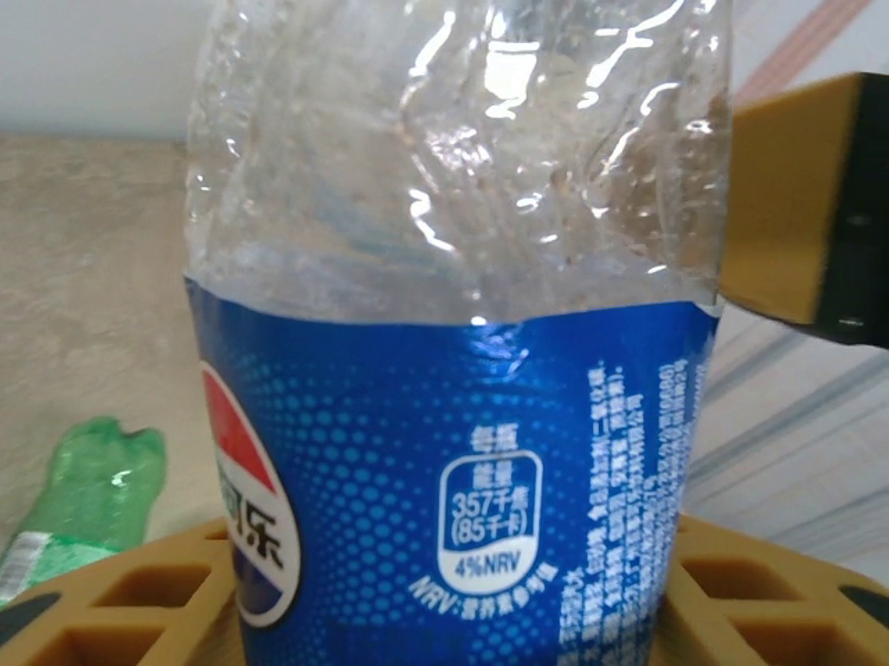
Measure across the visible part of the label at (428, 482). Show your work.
Real size ≈ 4.9 cm
Opposite edges: (219, 474), (680, 492)
Size in pixels = √((680 - 219)² + (492 - 474)²) = 461 px
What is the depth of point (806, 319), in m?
0.136
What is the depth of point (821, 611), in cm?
5.6
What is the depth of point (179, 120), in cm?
58.6
